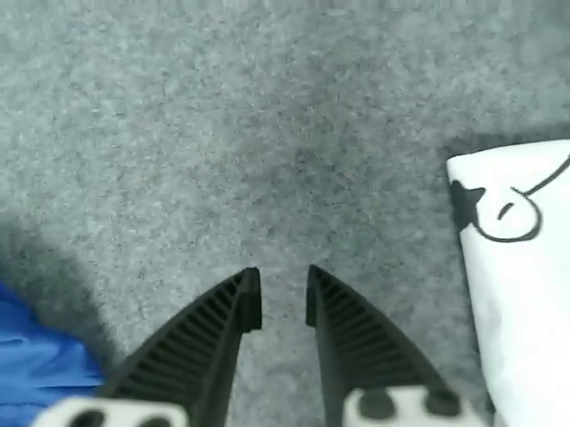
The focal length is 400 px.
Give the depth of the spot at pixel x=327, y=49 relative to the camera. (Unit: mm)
209 mm
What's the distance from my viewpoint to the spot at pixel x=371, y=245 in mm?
199 mm
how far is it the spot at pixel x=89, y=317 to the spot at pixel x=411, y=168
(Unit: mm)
179 mm
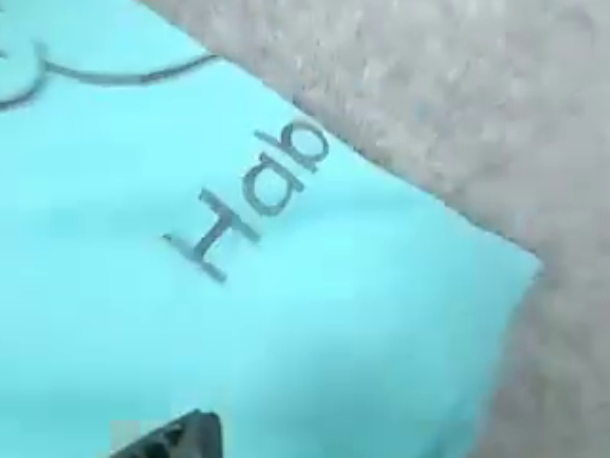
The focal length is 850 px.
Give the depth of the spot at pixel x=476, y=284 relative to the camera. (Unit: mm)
253 mm
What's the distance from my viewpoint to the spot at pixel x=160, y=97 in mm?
239 mm
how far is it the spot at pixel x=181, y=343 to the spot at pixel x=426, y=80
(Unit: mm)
110 mm
